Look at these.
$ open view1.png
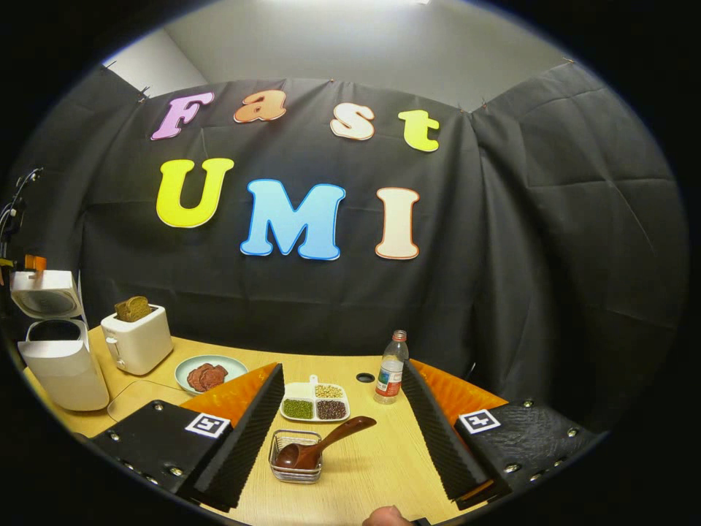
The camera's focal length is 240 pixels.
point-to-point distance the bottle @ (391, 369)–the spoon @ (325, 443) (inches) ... 10.7
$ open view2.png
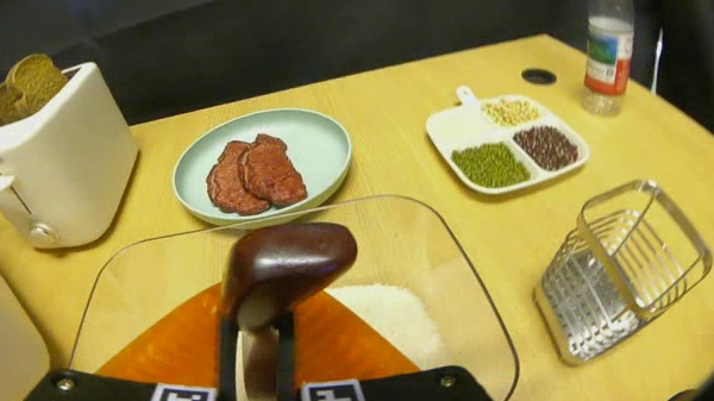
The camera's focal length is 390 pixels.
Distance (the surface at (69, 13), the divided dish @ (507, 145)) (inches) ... 29.6
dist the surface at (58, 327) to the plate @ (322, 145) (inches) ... 14.6
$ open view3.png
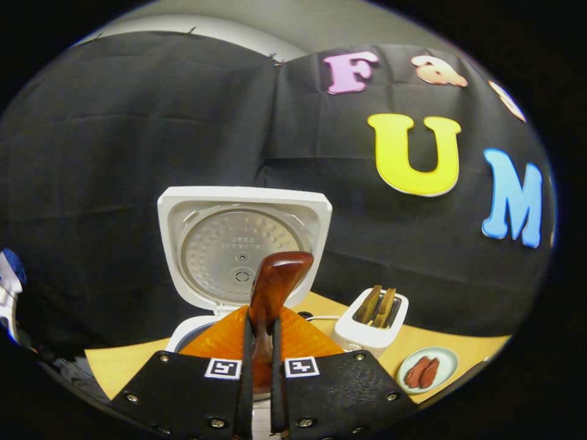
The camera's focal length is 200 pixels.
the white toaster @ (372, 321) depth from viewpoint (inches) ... 12.8
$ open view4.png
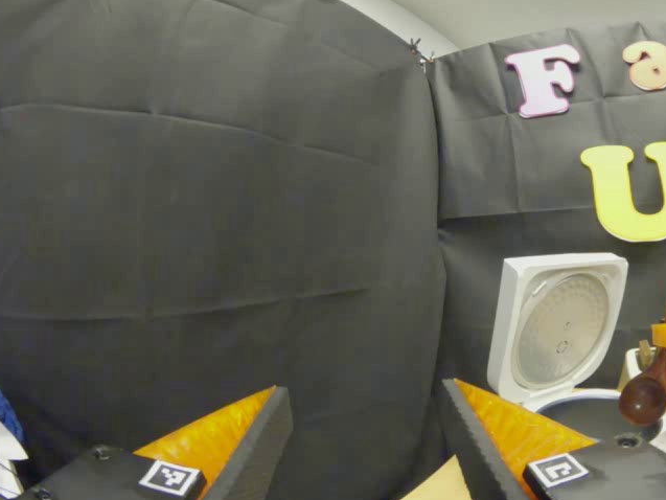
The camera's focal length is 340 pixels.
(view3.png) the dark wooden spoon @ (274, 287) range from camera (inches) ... 3.7
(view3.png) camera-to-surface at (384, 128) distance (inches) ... 23.6
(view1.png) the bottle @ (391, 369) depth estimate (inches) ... 18.3
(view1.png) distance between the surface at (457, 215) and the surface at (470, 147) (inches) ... 15.8
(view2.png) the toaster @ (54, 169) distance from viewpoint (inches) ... 11.5
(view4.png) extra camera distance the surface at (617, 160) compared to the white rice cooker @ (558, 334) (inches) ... 10.1
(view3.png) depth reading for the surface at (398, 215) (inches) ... 24.1
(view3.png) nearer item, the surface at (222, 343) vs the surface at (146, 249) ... surface at (222, 343)
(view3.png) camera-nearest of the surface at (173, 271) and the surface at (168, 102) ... surface at (173, 271)
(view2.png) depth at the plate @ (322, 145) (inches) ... 17.7
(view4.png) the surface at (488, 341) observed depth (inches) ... 39.6
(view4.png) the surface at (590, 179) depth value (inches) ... 30.8
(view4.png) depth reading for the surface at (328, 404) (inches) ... 32.8
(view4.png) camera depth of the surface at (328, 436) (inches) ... 32.4
